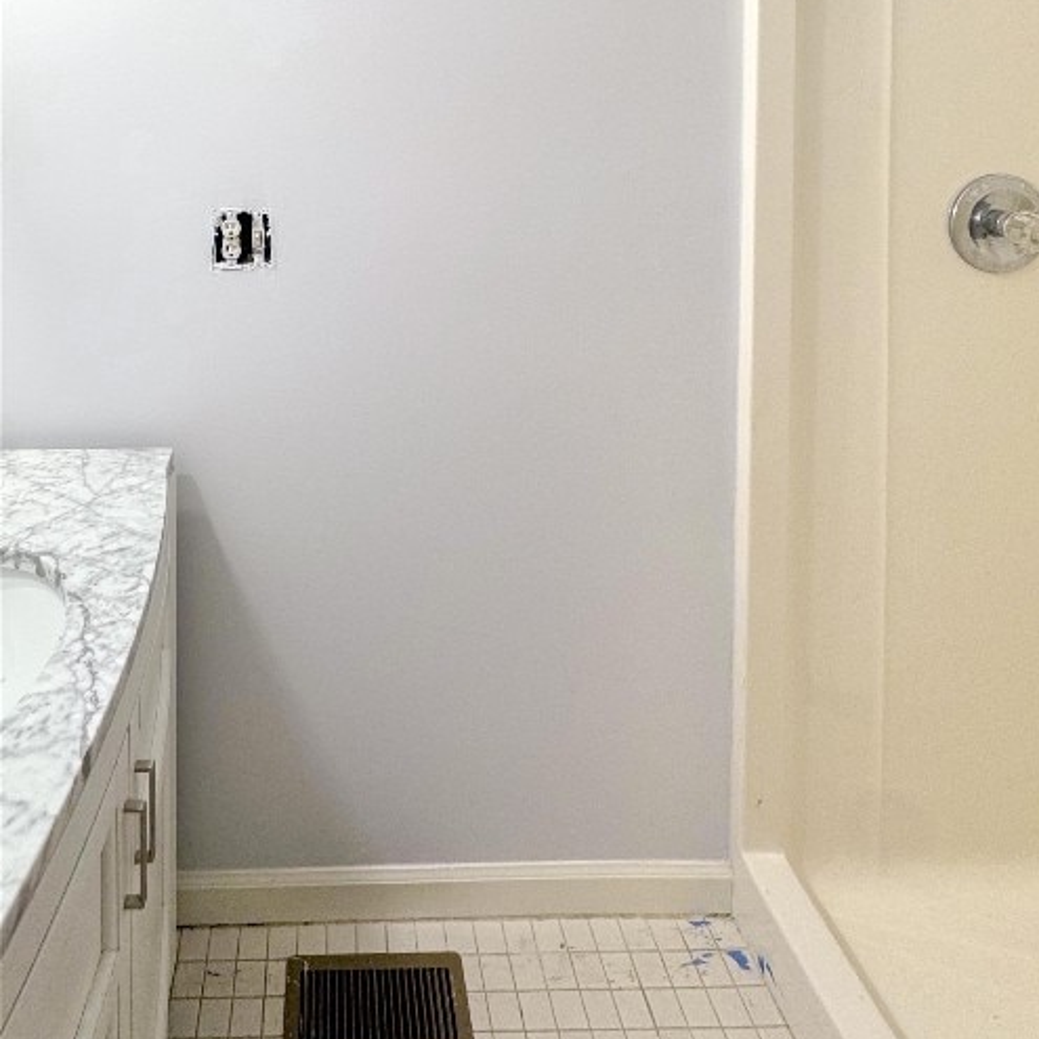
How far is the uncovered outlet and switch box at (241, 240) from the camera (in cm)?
244.1
